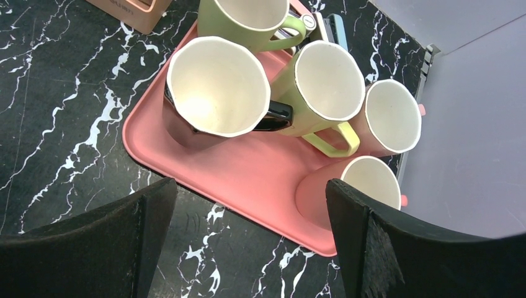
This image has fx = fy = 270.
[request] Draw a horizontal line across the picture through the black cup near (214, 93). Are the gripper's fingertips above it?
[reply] no
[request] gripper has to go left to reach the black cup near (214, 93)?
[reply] yes
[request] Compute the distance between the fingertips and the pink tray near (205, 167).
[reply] 16.8 cm
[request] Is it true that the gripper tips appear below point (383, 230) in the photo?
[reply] no
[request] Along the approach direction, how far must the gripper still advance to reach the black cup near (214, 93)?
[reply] 14.7 cm
